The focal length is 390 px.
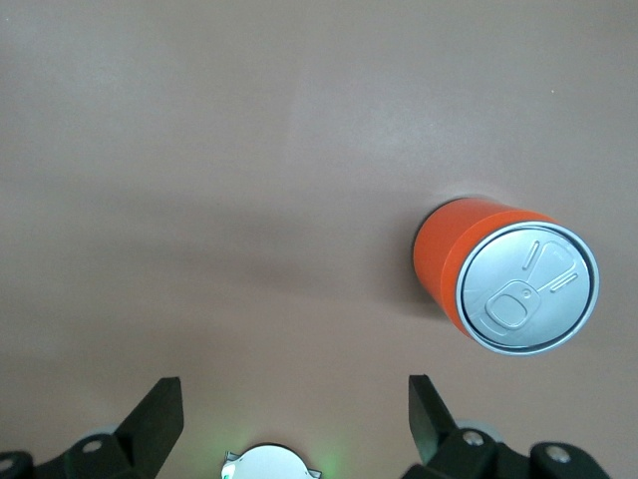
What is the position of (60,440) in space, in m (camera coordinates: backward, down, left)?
(-0.761, 0.397, 0.520)

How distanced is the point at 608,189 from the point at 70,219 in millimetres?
910

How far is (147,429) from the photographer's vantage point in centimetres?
12.0

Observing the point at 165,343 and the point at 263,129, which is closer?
the point at 263,129

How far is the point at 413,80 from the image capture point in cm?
60.2

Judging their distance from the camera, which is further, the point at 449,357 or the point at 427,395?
the point at 449,357

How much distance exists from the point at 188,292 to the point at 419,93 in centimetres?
51.5

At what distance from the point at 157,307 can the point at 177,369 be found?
0.413 feet

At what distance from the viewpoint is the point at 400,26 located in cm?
58.7

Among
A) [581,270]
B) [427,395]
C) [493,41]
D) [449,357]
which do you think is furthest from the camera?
[449,357]

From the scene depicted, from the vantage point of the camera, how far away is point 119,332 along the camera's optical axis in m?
0.709

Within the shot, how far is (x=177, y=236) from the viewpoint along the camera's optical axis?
2.188 feet

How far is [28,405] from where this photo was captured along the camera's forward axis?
74.8cm

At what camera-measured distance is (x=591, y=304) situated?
1.479 ft

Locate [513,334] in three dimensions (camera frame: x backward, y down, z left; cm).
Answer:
(-46.5, 11.4, -23.3)

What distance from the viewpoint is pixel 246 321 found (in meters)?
0.695

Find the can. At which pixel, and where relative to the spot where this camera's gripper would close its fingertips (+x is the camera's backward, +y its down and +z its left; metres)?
(508, 284), offset (-0.288, -0.008, -0.231)

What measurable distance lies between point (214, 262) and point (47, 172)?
322mm
